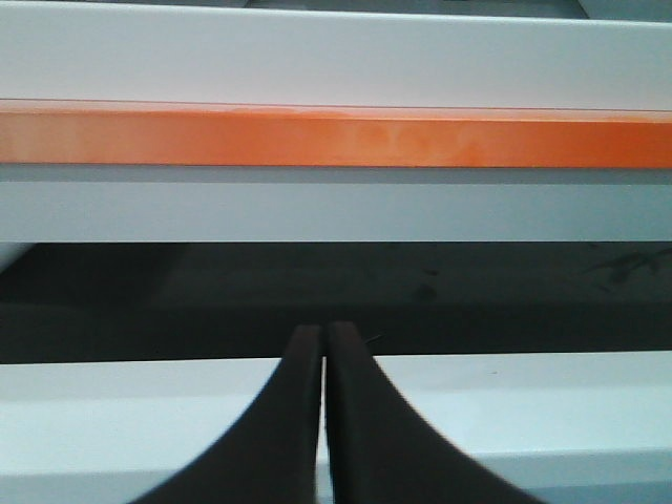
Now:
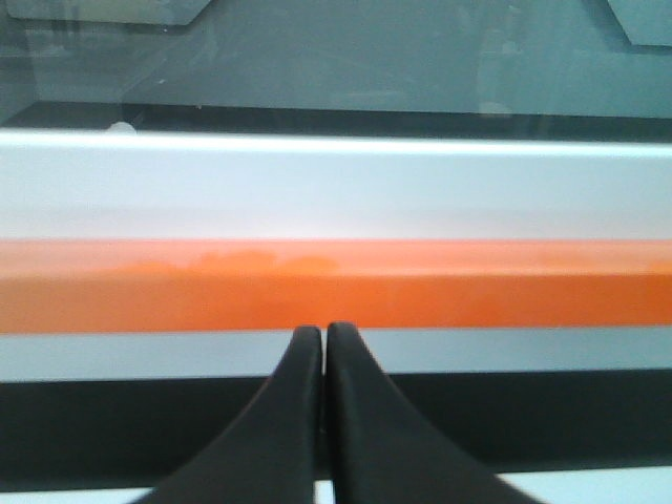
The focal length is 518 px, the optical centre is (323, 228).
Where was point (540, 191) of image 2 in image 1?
[518, 60]
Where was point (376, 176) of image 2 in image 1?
[377, 43]
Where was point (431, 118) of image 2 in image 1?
hidden
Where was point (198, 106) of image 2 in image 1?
hidden
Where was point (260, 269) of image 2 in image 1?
[279, 114]
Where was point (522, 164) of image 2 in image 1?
[501, 32]
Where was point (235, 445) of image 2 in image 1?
on the gripper
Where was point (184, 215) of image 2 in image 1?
[213, 79]
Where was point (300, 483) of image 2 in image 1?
on the gripper
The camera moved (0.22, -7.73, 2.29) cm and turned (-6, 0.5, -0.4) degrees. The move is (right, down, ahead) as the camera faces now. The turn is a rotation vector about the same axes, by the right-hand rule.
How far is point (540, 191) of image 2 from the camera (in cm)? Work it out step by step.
In image 1: (518, 60)
Lens distortion: small
Without the rotation = (518, 60) rotated by (6, -0.5, 0.4) degrees = (522, 0)
Shift in y = 0 - 191 = -191 px
Pixels from centre = 0 - 228 = -228 px
Depth = (focal length * move down - pixels from centre * move ahead) / shift = (518 * (-7.73) - (-228) * 2.29) / (-191) = (-4004.14 - (-522.12)) / (-191) = -3482.02 / (-191) = 18.2 cm
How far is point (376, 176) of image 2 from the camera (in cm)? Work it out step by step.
In image 1: (377, 43)
Lens distortion: small
Without the rotation = (377, 43) rotated by (6, -0.5, 0.4) degrees = (376, -20)
Shift in y = -20 - 176 = -196 px
Pixels from centre = -20 - 228 = -248 px
Depth = (focal length * move down - pixels from centre * move ahead) / shift = (518 * (-7.73) - (-248) * 2.29) / (-196) = (-4004.14 - (-567.92)) / (-196) = -3436.22 / (-196) = 17.5 cm
